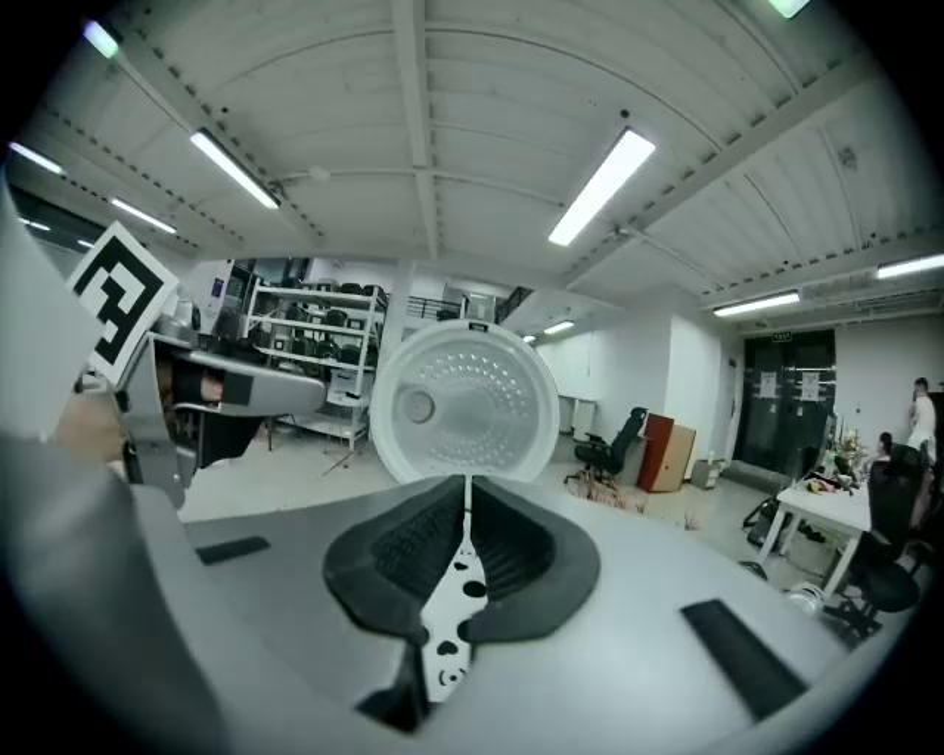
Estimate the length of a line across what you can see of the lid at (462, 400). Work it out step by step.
Actual span ~ 25.9 cm
Edge pixels: (372, 401), (556, 399)
Span in pixels = sqrt((556 - 372)**2 + (401 - 399)**2) = 184 px
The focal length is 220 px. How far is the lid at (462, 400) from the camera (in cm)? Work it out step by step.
Depth = focal length * actual span / span in pixels = 220 * 25.9 / 184 = 31.0 cm
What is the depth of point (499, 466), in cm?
30.4
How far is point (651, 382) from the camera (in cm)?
260.7
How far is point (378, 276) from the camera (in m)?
5.039
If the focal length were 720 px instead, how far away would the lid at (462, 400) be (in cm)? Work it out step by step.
Depth = focal length * actual span / span in pixels = 720 * 25.9 / 184 = 101.3 cm
